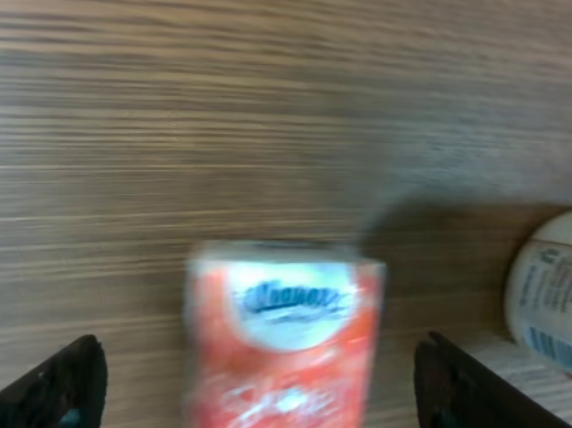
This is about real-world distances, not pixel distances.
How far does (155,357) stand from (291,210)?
0.066 meters

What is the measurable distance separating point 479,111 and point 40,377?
159 mm

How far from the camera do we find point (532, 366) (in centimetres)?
18.6

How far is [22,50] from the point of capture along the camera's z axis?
0.110m

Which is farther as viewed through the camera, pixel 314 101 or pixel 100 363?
pixel 314 101

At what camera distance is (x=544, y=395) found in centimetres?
19.1

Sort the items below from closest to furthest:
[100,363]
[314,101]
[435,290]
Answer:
[100,363] → [314,101] → [435,290]

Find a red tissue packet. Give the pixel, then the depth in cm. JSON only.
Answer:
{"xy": [282, 337], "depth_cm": 11.3}

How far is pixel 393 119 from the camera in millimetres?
147

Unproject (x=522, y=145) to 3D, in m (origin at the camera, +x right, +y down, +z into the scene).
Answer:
(0.092, -0.027, 0.165)

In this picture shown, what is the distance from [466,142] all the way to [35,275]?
6.05 inches

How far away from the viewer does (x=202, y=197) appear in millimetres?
131

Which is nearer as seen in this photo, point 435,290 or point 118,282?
point 118,282

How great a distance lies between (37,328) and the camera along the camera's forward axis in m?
0.122

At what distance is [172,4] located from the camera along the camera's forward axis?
0.120 meters

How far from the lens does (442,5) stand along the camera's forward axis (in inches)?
5.78

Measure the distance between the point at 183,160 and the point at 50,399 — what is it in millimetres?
77

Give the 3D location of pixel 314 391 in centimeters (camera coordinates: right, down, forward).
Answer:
(0.8, 5.0, 11.8)
